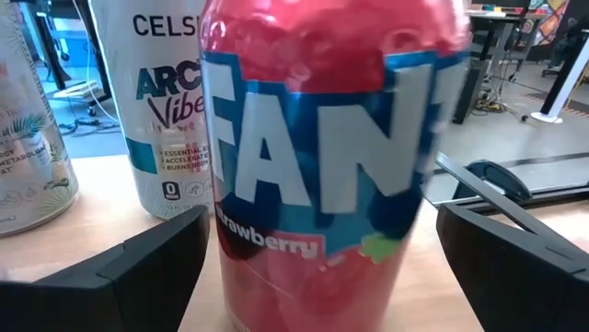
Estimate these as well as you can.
From the hand camera's perspective, the red Fanta can is offset from the gripper centerline by 3.6cm up.
